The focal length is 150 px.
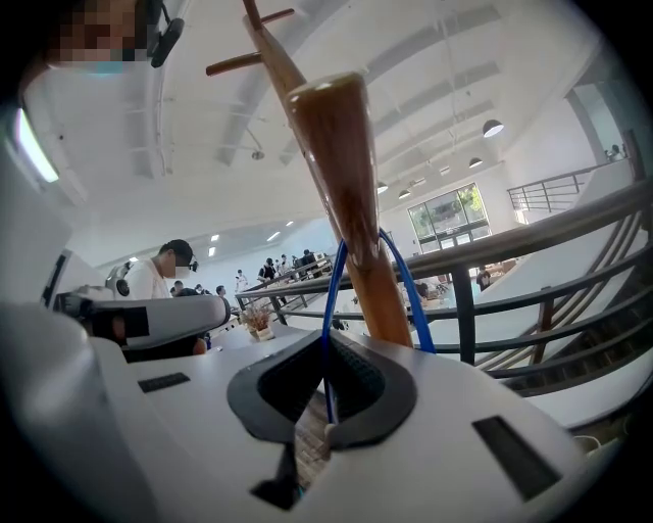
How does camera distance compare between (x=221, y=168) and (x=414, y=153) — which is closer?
(x=221, y=168)

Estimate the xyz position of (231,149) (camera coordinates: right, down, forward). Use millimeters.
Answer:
(-1878, -2152, 2430)

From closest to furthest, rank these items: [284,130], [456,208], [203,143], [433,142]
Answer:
[203,143] → [284,130] → [433,142] → [456,208]

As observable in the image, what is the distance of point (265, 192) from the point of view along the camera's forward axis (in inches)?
146.45

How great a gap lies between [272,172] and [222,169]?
4.183ft

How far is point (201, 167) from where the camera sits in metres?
2.438

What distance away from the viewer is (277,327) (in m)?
1.097

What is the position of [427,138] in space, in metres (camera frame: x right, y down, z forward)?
(3.045, -3.594, 3.479)

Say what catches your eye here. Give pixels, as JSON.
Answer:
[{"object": "tilted brown wooden coat-rack peg", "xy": [343, 184]}]

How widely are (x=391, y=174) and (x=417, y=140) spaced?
68.91 inches

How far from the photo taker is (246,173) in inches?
127.84

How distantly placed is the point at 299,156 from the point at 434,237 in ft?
19.383

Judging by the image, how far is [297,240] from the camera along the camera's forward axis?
17.003ft

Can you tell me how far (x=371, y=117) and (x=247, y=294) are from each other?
460.3cm

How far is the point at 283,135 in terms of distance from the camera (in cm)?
273.1

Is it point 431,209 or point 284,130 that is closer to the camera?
point 284,130

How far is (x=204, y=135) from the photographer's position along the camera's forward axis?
1.837 metres

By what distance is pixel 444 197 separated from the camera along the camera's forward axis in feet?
15.898
